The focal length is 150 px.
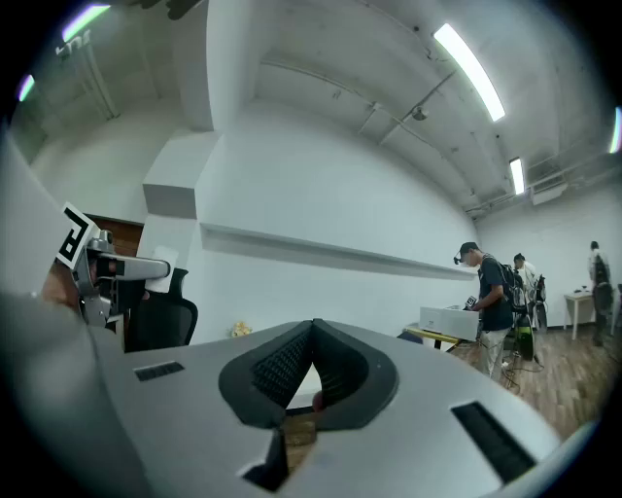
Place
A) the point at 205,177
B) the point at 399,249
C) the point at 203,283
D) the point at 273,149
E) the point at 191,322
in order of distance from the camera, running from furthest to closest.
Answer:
the point at 399,249, the point at 273,149, the point at 203,283, the point at 205,177, the point at 191,322

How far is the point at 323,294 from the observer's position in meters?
1.16

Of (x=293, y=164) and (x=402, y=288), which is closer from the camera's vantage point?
(x=293, y=164)

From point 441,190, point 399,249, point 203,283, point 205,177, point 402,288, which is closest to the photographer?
point 205,177

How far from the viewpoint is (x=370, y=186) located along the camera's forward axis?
4.609 ft

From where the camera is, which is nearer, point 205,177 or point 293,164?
point 205,177

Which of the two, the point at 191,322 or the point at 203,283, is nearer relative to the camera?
the point at 191,322

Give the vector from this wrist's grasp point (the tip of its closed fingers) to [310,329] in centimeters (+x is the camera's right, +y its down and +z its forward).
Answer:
(0.6, 0.7, -0.6)

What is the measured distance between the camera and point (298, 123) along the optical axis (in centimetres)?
127.4

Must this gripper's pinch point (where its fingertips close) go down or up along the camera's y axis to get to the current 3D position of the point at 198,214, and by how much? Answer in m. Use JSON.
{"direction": "up", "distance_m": 0.267}

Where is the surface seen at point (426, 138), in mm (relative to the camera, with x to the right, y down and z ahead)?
(1676, -1616, 1540)

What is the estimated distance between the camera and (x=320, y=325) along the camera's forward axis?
0.324 ft

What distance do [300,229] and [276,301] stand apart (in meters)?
0.55

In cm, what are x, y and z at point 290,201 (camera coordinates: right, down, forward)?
(-16.3, -34.0, 104.3)

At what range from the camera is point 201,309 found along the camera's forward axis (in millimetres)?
832

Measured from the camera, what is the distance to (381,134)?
158.2cm

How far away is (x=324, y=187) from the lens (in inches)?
46.55

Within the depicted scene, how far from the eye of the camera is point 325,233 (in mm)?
1088

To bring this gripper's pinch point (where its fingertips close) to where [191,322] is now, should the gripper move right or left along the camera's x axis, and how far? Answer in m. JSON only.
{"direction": "left", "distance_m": 0.564}

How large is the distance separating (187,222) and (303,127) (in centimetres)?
139.4

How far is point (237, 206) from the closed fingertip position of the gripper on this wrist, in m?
0.99

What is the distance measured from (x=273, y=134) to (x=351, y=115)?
1.05 metres

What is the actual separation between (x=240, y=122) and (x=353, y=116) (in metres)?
1.31

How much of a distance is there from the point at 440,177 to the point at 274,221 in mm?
3088

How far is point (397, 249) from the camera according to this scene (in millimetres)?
1341

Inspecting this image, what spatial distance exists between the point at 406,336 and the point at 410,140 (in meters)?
2.41

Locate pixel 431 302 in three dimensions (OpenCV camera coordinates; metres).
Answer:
(1.658, 0.767, 1.660)
